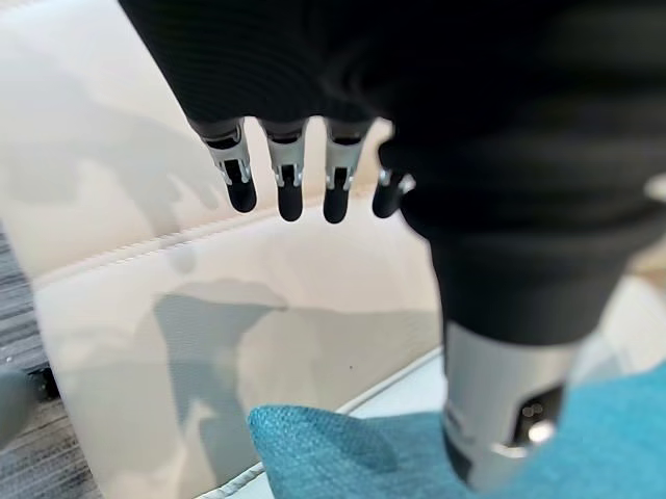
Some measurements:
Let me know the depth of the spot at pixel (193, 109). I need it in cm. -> 8.9cm
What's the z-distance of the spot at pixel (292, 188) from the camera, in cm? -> 17.4cm
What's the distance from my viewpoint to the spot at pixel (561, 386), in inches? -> 2.4in
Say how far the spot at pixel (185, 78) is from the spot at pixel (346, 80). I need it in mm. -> 40mm
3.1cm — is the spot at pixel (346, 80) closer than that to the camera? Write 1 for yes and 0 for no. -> 0
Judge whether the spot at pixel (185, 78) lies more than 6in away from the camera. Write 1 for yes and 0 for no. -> 0
